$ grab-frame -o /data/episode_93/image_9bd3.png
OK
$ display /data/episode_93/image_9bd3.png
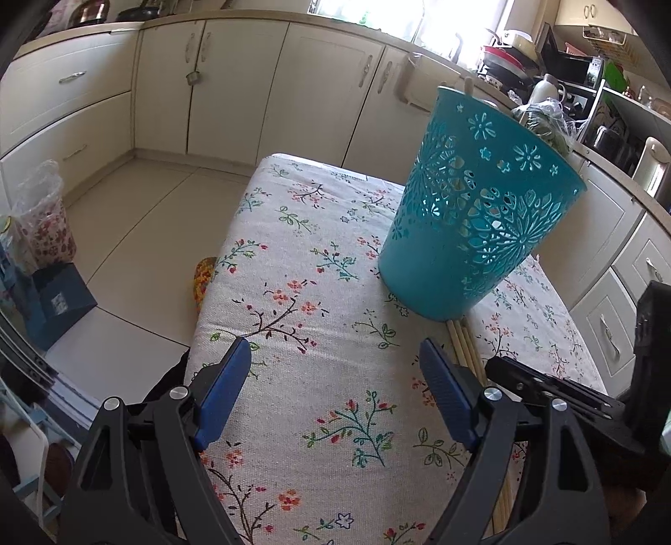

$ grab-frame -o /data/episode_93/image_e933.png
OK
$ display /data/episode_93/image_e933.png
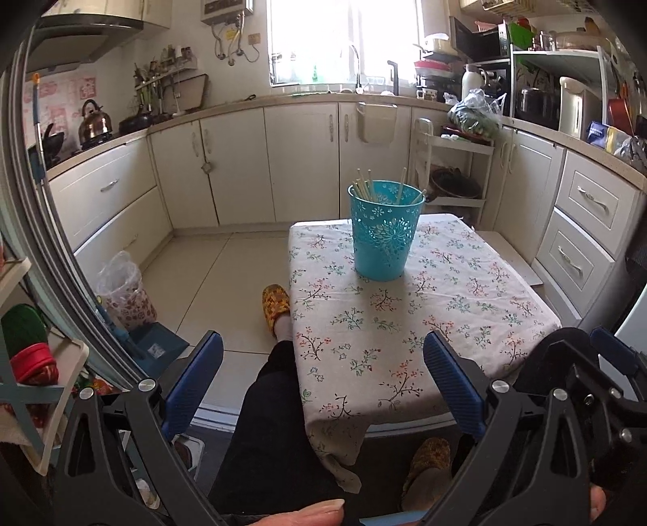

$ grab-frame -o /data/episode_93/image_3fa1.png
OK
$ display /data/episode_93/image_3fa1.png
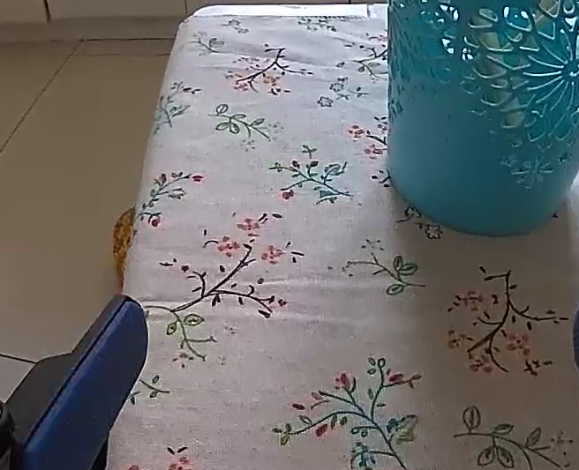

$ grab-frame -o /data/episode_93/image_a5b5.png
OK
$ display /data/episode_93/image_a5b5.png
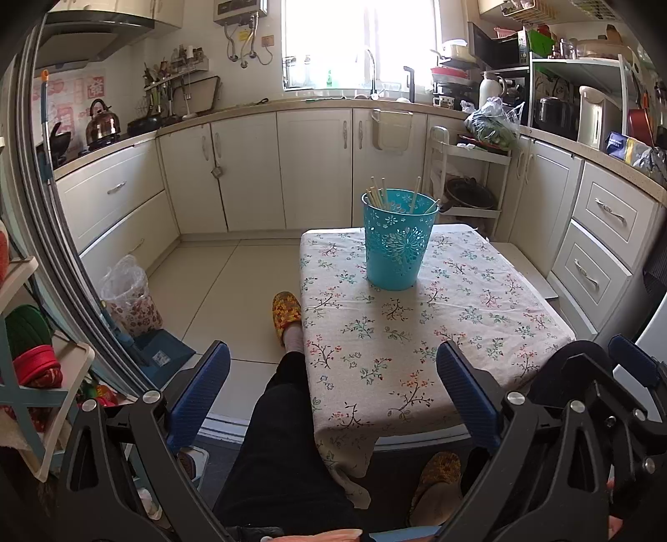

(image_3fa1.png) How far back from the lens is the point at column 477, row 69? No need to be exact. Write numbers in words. Nineteen centimetres
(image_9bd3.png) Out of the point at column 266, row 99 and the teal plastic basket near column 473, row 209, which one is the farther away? The point at column 266, row 99
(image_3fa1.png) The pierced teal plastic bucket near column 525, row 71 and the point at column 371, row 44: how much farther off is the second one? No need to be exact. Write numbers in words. Nineteen centimetres
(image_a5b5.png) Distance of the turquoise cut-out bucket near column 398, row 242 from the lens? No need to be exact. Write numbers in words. Forty-one centimetres
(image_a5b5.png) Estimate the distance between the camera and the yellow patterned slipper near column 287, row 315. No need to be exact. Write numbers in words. Eighty-five centimetres
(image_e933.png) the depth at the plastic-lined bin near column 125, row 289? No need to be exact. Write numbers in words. Seventy-four centimetres
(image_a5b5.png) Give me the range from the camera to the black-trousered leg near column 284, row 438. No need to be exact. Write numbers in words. Twenty-eight centimetres
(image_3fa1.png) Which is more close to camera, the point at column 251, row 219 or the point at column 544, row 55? The point at column 544, row 55
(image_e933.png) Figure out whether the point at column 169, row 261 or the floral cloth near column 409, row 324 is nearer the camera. The floral cloth near column 409, row 324
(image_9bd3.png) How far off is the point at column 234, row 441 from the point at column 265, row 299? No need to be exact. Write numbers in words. Nine centimetres
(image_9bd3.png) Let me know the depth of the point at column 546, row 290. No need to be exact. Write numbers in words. Thirty-two centimetres
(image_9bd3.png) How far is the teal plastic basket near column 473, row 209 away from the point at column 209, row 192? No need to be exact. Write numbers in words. One hundred five centimetres
